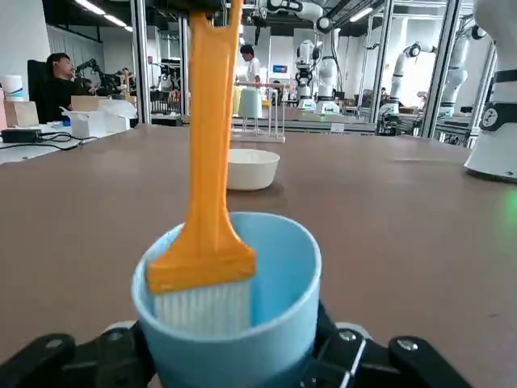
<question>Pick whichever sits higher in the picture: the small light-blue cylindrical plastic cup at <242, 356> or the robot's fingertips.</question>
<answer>The robot's fingertips.</answer>
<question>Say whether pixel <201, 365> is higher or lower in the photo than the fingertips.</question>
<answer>Lower.</answer>
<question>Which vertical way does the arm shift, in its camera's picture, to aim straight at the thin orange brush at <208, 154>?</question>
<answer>Up.</answer>
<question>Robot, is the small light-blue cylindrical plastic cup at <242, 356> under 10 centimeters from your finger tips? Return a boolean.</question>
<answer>True</answer>
